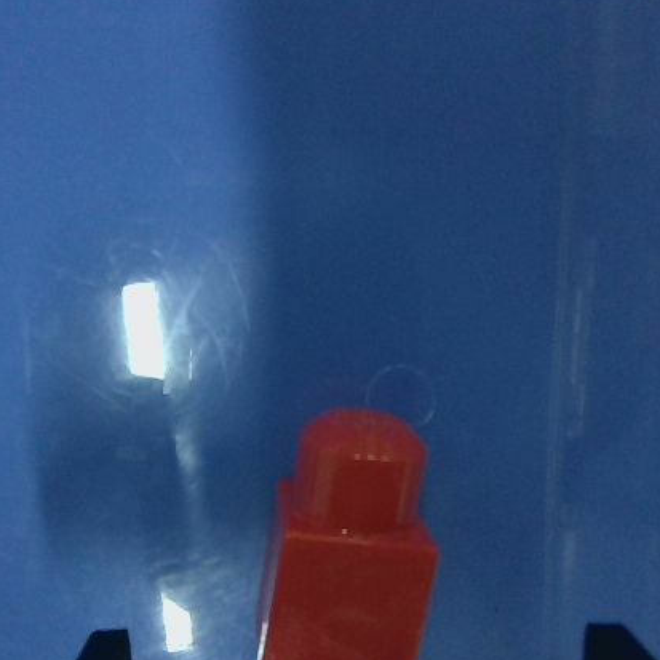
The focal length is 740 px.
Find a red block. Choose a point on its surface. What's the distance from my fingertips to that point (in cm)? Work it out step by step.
Where the fingertips would meet: pixel (352, 642), depth ≈ 16.0 cm
Red block: pixel (352, 550), depth ≈ 14.0 cm
Forward = object depth - fingertip depth = 14.0 - 16.0 = -2.0 cm
Right of the fingertips ≈ -0.2 cm
Down from the fingertips ≈ -2.5 cm
Total distance = √(forward² + right² + down²) = √((-2.0)² + (-0.2)² + (-2.5)²) = 3.2 cm
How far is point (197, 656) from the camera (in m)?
0.17
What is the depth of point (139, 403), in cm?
15.8
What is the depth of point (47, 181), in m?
0.15
